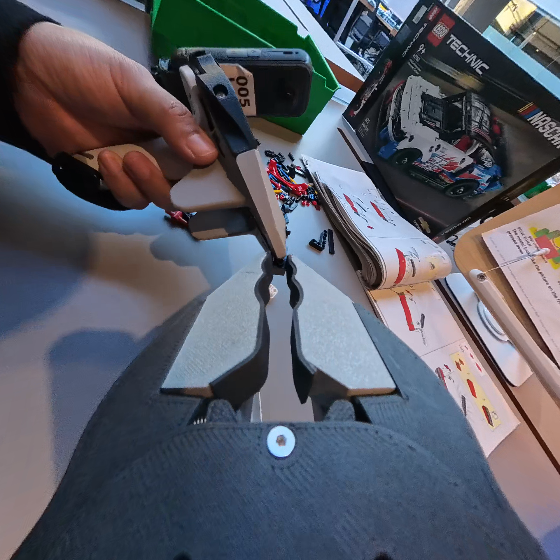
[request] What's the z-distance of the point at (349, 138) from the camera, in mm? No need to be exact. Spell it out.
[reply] six hundred sixteen millimetres
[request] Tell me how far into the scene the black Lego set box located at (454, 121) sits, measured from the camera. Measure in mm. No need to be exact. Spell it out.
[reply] four hundred sixty-two millimetres
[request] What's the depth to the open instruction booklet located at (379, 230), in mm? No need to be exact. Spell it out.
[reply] three hundred eighty millimetres
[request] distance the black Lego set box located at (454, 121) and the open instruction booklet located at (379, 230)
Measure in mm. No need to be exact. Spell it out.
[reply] three hundred six millimetres
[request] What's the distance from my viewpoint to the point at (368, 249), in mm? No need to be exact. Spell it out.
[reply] three hundred thirty-one millimetres
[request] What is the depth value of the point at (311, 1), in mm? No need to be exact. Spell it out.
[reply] two thousand eight hundred sixty-two millimetres
